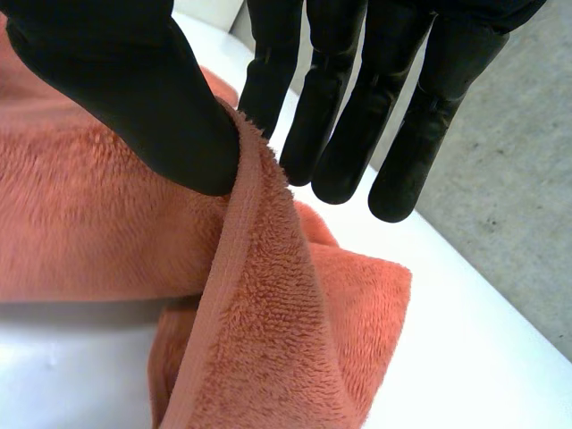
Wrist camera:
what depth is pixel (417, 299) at Roughly 43.4 cm.
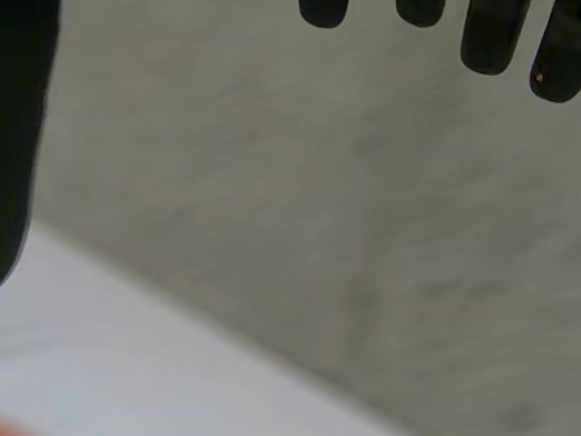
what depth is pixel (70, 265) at Roughly 72.4 cm.
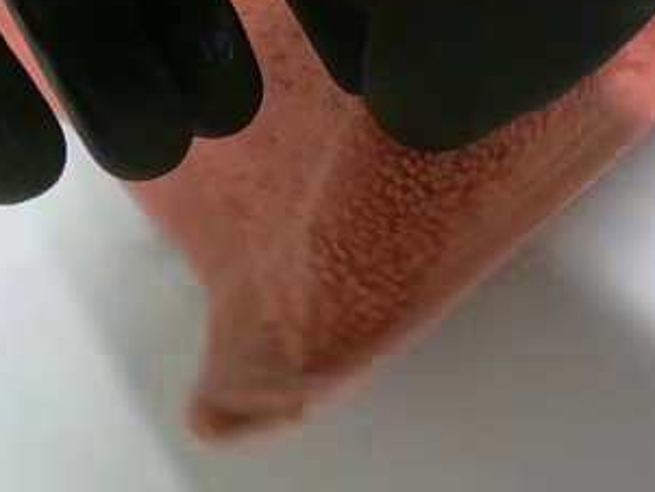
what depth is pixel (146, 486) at Roughly 19.2 cm.
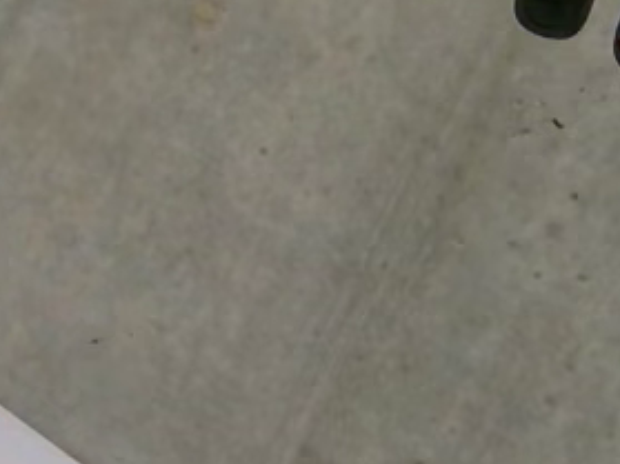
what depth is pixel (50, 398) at Roughly 78.6 cm.
